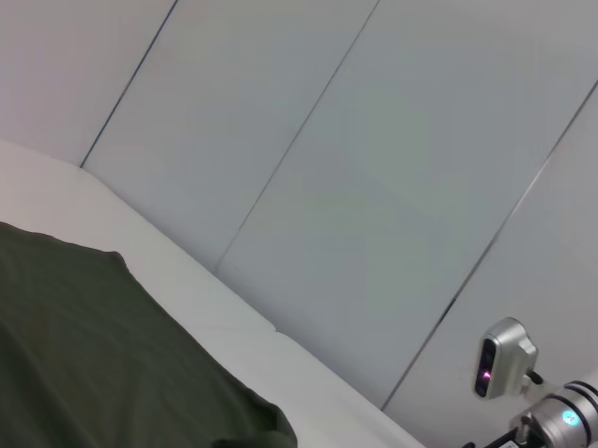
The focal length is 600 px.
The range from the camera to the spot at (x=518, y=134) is 0.919 m.
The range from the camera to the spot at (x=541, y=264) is 0.881 m.
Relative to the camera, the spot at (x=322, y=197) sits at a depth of 1.035 m.
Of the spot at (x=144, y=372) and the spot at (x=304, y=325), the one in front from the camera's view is the spot at (x=144, y=372).
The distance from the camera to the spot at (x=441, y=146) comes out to 0.964 m.
